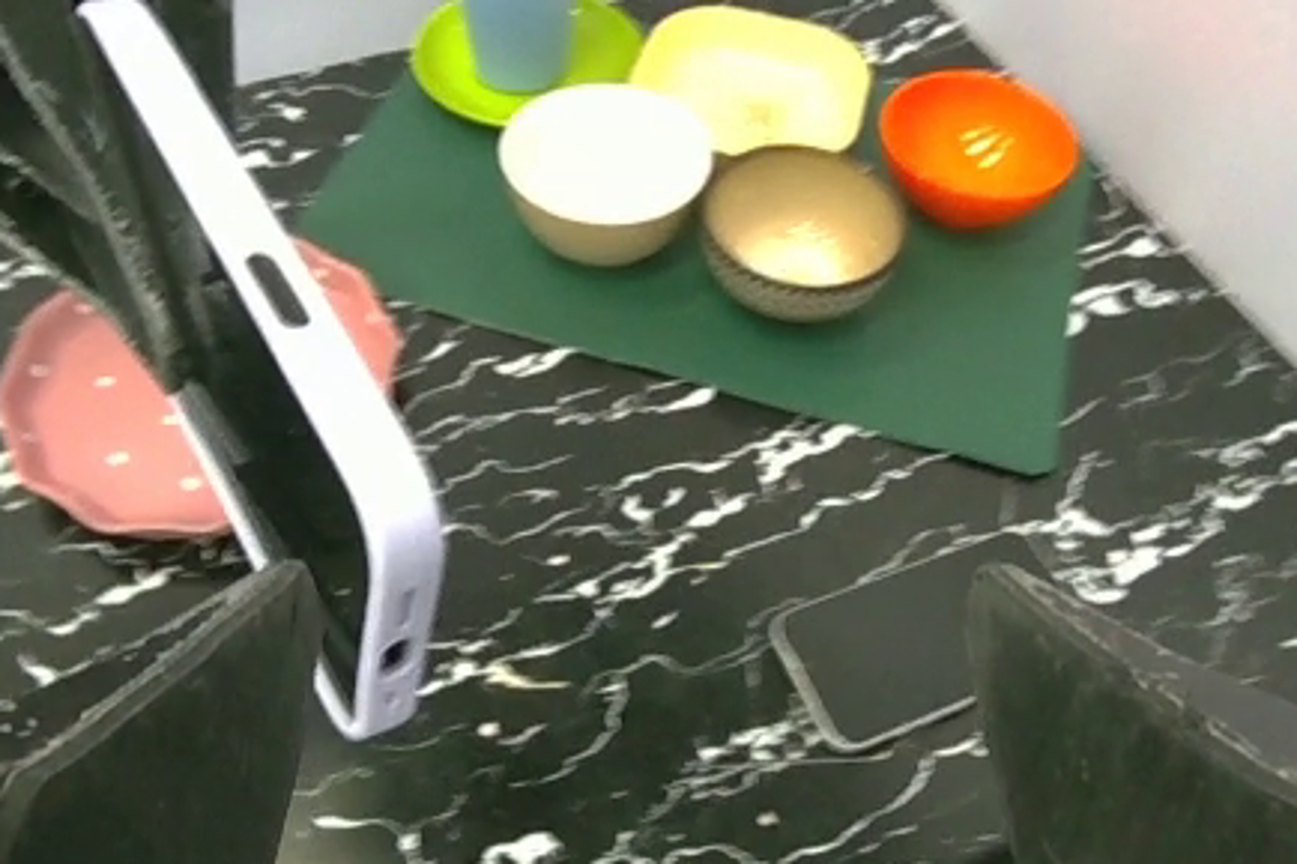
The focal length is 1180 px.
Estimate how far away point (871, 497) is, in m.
0.599
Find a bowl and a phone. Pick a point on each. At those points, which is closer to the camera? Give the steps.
Bowl: pixel (605, 162), depth ~ 67.9 cm
Phone: pixel (871, 650), depth ~ 54.0 cm
Depths: 54.0 < 67.9
Closer: phone
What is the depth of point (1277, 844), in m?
0.076
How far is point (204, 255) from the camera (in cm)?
21.8
